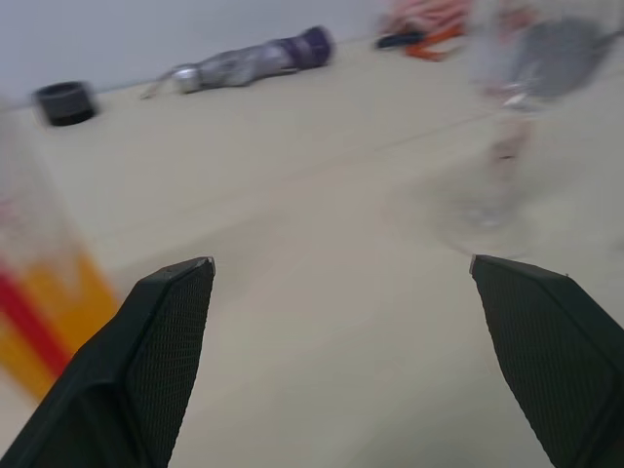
The spot at [532, 80] is at a depth of 195 millimetres.
Relative to the camera, the spot at [539, 96] sits at a depth of 198 millimetres.
Seen from the camera, the spot at [534, 316] lies at a depth of 77 millimetres.
The distance from the camera to the spot at [608, 415] is 60 millimetres.
Of the pair the spot at [125, 345] and the spot at [505, 228], the one farther out is the spot at [505, 228].
The depth of the spot at [148, 292] is 73 millimetres.
Measured in 3D, the distance from the spot at [505, 228] to the spot at [608, 415] is 222 millimetres.
